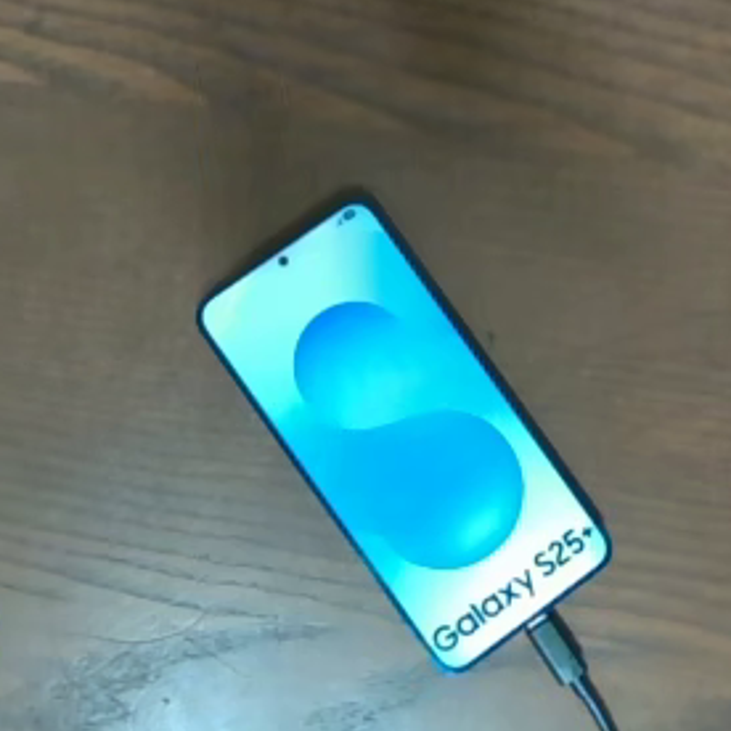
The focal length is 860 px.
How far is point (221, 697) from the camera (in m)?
0.296
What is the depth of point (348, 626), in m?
0.301
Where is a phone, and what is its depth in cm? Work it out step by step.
Location: (342, 342)
Edge pixels: (271, 242), (536, 615)
Span in the image = √((536 − 271)² + (615 − 242)²) = 458 px
Real span ≈ 16.1 cm
Distance = focal length × real span ÷ span in the image = 860 × 16.1 ÷ 458 = 30.2 cm
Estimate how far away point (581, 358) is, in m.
0.315
